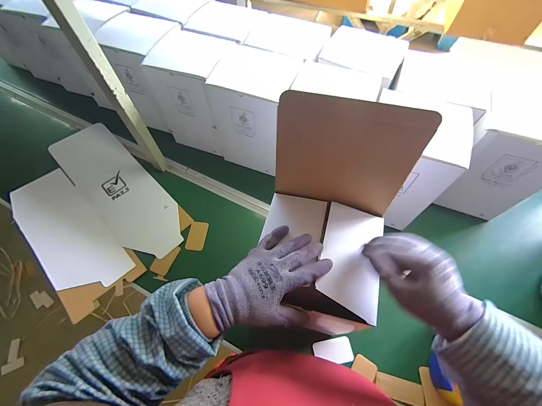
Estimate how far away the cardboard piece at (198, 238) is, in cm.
73.3
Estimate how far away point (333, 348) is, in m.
0.578
